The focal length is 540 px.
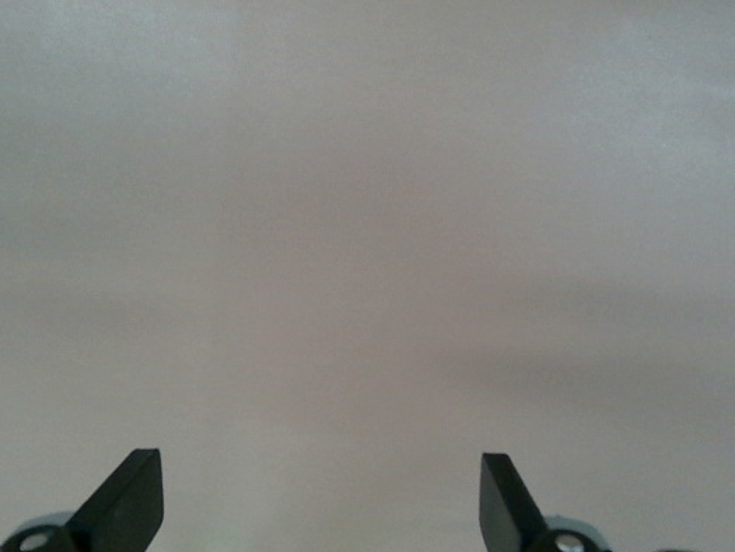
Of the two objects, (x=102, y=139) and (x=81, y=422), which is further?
(x=81, y=422)

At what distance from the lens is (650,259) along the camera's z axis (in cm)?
55.6

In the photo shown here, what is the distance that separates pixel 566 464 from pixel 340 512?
26.4 centimetres

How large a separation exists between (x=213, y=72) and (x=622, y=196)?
0.42 metres

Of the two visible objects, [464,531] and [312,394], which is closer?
[312,394]

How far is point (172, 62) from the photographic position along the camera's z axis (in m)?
0.51

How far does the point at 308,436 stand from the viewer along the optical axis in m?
0.61

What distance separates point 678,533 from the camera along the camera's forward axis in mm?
633

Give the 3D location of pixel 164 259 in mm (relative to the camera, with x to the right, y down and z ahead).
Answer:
(-211, -17, 562)

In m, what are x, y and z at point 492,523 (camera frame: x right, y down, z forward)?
(0.031, 0.062, 0.136)

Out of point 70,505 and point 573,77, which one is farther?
point 70,505

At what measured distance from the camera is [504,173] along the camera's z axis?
0.54 meters

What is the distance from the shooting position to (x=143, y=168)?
53.9 centimetres

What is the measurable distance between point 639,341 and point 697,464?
169mm

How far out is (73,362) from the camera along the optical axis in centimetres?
59.2

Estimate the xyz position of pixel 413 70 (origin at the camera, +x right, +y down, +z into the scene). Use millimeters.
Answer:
(44, -196, 514)

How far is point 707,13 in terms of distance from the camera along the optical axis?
499 millimetres

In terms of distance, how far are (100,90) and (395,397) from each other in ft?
1.43

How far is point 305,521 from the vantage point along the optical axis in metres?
0.64

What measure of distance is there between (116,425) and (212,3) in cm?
46.0

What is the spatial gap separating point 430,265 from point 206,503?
38.2 centimetres
